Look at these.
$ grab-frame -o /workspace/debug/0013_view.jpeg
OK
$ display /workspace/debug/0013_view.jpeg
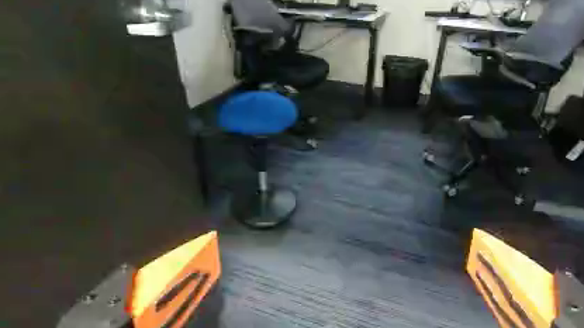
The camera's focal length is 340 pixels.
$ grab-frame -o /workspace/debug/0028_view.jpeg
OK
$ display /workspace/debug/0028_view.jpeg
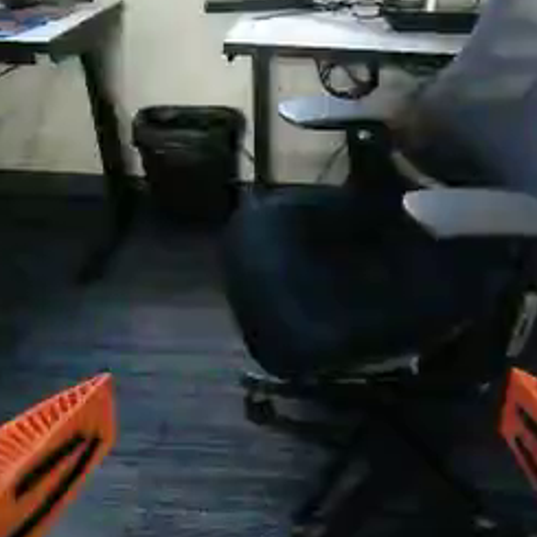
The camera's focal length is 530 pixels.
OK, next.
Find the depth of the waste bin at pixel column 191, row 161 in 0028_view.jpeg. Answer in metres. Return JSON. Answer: {"estimate_m": 1.80}
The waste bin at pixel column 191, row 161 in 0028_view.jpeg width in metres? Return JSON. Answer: {"estimate_m": 0.34}
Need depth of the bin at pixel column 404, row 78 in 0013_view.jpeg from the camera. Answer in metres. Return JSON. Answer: {"estimate_m": 2.76}
